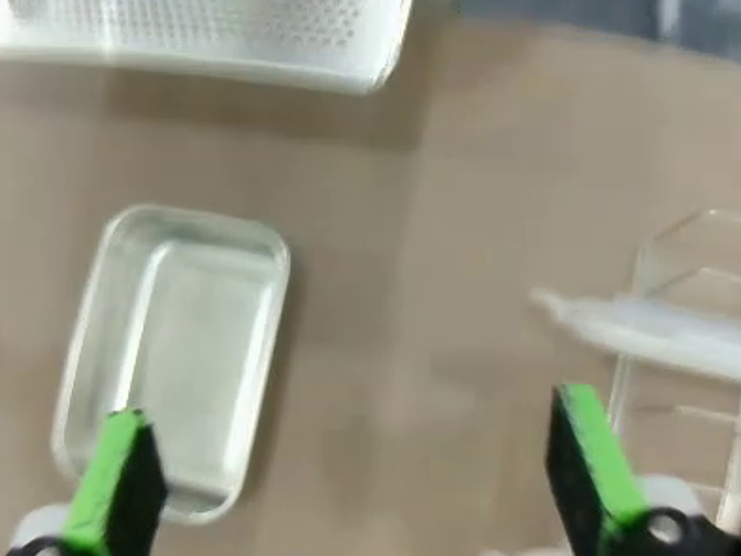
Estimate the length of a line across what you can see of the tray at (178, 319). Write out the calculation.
Actual size ≈ 12.8 cm
Edge pixels: (72, 341), (264, 382)
Size in the image = √((264 − 72)² + (382 − 341)²) = 196 px
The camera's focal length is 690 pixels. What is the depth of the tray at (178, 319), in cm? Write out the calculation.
Distance = focal length × actual size / size in the image = 690 × 12.8 / 196 = 45.1 cm
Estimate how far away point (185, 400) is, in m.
0.445
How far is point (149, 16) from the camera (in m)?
0.362
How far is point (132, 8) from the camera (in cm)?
36.6
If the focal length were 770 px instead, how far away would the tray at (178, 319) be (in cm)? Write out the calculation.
Distance = focal length × actual size / size in the image = 770 × 12.8 / 196 = 50.3 cm
